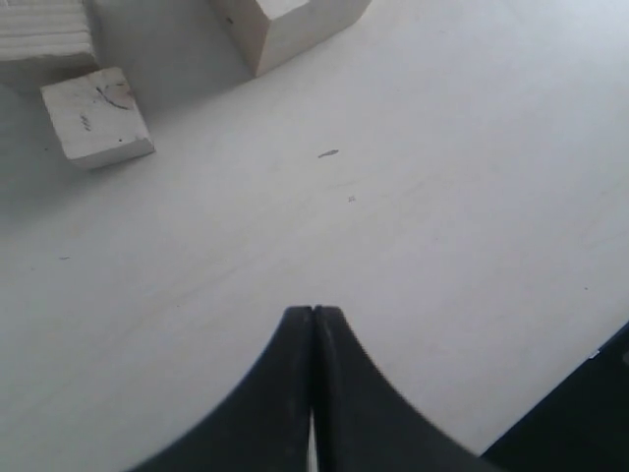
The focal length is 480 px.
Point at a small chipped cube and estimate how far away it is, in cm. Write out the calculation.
Location: (96, 115)
Endpoints: (80, 77), (113, 162)
Size in pixels = √((113 - 80)² + (162 - 77)²) = 91 px
Real size ≈ 4.7 cm
Depth = focal length · real size / size in pixels = 480 · 4.7 / 91 = 24.8 cm
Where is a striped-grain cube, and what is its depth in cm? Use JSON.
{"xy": [44, 40], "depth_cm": 23.2}
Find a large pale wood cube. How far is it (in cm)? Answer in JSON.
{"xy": [296, 24], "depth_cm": 24.8}
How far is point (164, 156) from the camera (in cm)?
28.7
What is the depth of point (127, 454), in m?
0.274
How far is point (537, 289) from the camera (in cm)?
33.1
